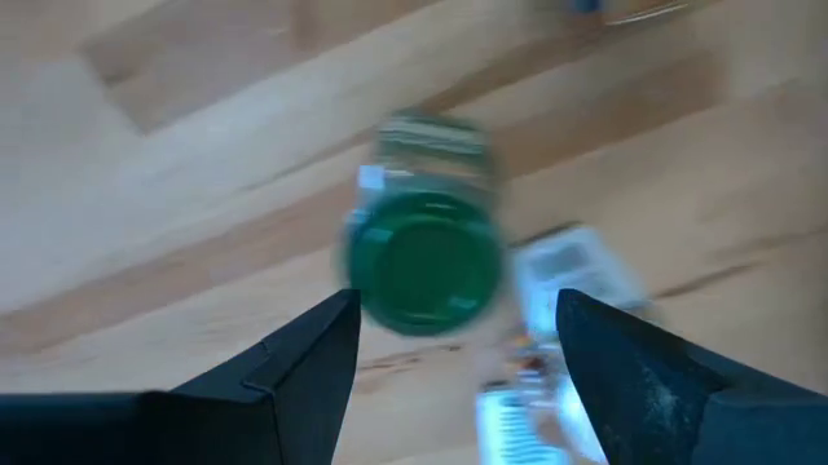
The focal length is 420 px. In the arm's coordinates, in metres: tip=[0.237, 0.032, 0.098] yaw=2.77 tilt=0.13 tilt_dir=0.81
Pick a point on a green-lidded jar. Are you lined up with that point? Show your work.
Green-lidded jar: pixel (423, 264)
Spot straight below the gripper: (461, 293)
Gap right in the picture ≈ -0.011 m
Gap up in the picture ≈ 0.008 m
Picture right, in the arm's axes = (cos(yaw), sin(yaw)) = (cos(2.77), sin(2.77)) = (-0.932, 0.363)
Picture up, in the arm's axes = (-sin(yaw), cos(yaw)) = (-0.363, -0.932)
Move = gap right × picture right + gap up × picture up = -0.011 × (-0.932, 0.363) + 0.008 × (-0.363, -0.932) = (0.007, -0.011) m
New position = tip + move = (0.237, 0.032) + (0.007, -0.011) = (0.244, 0.021) m
Distance to move = √(0.007² + (-0.011)²) = 0.013 m
Lined up (within 0.02 m)? 0.013 < 0.02, so yes
